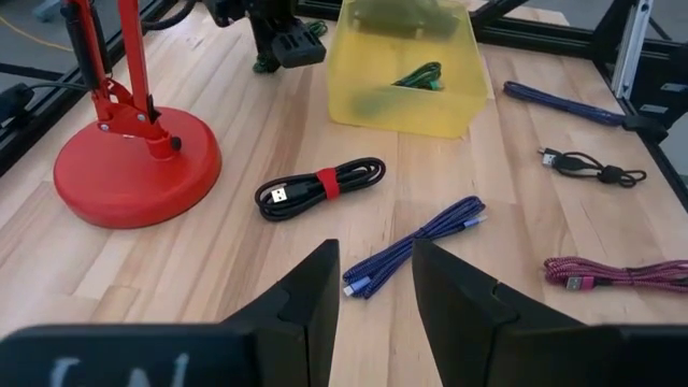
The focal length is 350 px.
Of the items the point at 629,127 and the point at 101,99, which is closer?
the point at 101,99

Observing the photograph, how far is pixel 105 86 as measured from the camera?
0.277m

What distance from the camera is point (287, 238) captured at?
325 millimetres

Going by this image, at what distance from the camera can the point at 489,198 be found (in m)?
0.379

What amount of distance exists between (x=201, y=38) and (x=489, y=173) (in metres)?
0.462

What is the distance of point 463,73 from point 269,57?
0.867ft

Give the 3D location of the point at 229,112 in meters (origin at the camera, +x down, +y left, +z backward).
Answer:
(-0.105, 0.145, -0.428)

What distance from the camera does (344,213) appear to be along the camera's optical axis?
0.349 m

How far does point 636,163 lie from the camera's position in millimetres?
439

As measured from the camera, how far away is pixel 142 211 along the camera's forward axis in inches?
12.07

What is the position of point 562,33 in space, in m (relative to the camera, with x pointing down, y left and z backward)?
(-0.291, -0.384, -0.613)

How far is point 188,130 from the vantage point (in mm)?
364

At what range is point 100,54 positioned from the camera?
260 mm

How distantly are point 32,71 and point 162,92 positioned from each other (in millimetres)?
2124

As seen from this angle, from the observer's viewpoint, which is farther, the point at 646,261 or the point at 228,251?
the point at 646,261

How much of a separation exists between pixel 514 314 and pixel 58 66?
259.5 cm

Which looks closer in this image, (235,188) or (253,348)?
(253,348)

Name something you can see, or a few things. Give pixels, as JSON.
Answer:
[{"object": "red tie", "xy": [331, 184]}, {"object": "blue cable", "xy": [404, 246]}]
